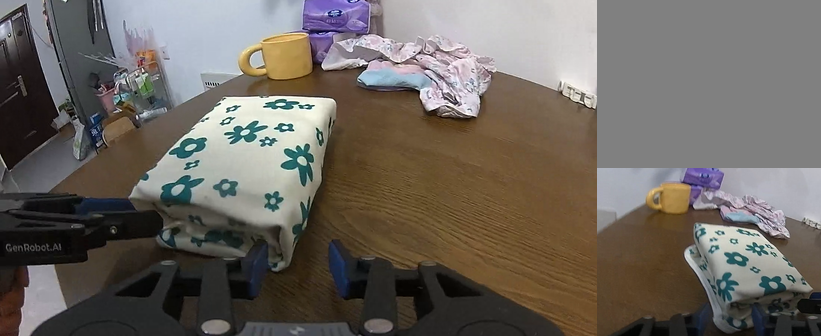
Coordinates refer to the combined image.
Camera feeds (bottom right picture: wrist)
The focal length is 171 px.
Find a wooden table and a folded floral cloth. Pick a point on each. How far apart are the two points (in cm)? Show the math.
Wooden table: at (624, 249), depth ≈ 26.6 cm
Folded floral cloth: at (750, 265), depth ≈ 19.0 cm
Gap in the image plane ≈ 21.8 cm
Depth gap = 26.6 - 19.0 = 7.6 cm
Distance = √(gap in the image plane² + depth gap²) = √(21.8² + 7.6²) = 23.1 cm
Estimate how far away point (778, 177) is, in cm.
70.4
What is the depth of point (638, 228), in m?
0.344
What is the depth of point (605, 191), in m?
0.724
